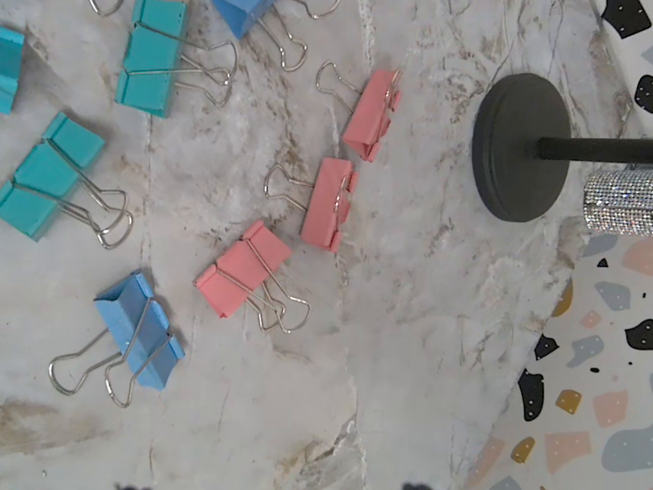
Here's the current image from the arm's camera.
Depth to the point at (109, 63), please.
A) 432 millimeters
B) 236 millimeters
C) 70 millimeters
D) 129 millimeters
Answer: B)
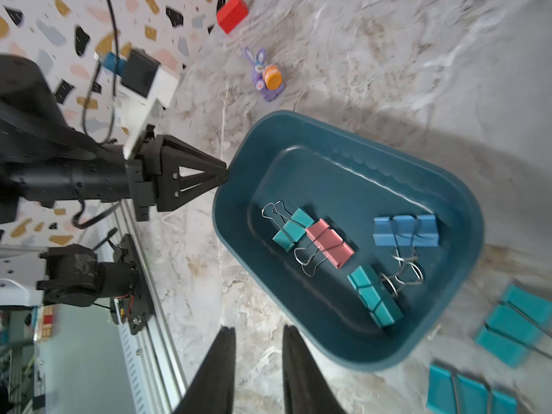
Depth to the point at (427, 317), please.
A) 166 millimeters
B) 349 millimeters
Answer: A)
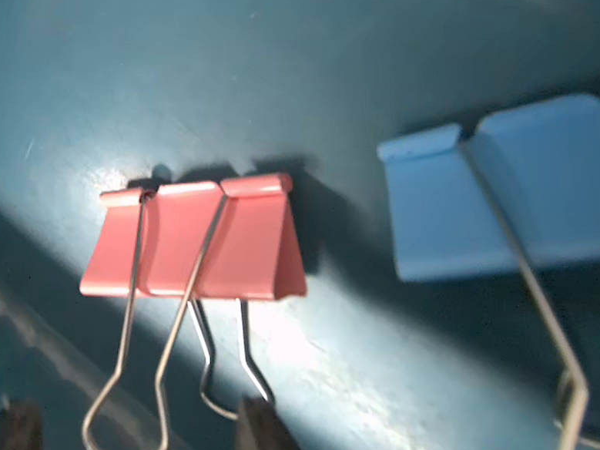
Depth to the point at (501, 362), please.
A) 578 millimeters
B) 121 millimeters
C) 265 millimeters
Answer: B)
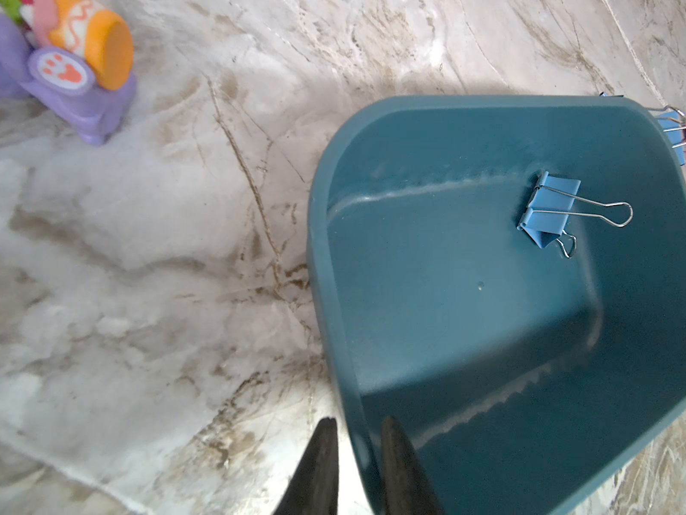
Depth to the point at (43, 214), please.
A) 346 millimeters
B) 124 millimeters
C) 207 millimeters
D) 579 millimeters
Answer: B)
